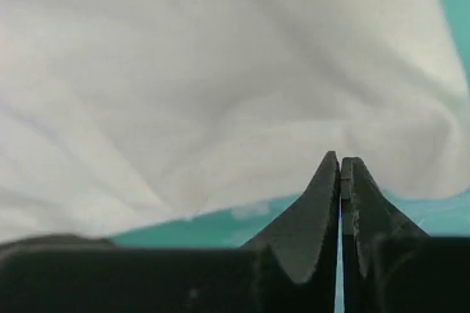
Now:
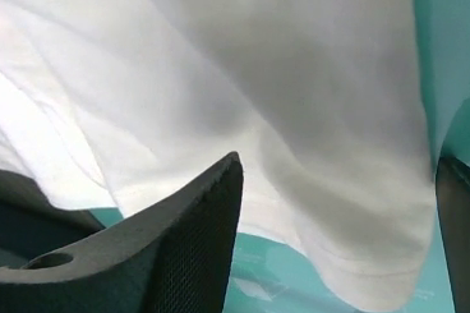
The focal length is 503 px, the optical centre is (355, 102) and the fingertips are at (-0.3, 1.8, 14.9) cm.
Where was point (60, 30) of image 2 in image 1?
[59, 12]
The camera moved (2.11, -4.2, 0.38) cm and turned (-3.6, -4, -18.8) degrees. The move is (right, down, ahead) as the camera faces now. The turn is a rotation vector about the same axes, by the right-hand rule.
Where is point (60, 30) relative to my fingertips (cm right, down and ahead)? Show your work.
Same point in image 1: (59, 12)
Lens distortion: small
Corrected for the turn = (59, 12) rotated by (3.6, 4, 18.8) degrees = (147, -101)
Shift in y = -101 - 30 = -131 px
Pixels from centre = -101 - 102 = -203 px
Depth = (focal length × move down - pixels from centre × move ahead) / shift = (503 × (-4.2) - (-203) × 0.38) / (-131) = (-2112.6 - (-77.14)) / (-131) = -2035.46 / (-131) = 15.5 cm
Right of the camera = (x - centre x) × depth / focal length = (60 - 355) × 15.5 / 503 = -9.1 cm
Down from the camera = (y - centre y) × depth / focal length = (30 - 102) × 15.5 / 503 = -2.2 cm
Offset = (right, down, depth) - fingertips = (-9.1, -2.2, 15.5) - (-0.3, 1.8, 14.9) = (-8.8, -4.0, 0.6) cm
If I closed now, would that point be between the fingertips? no
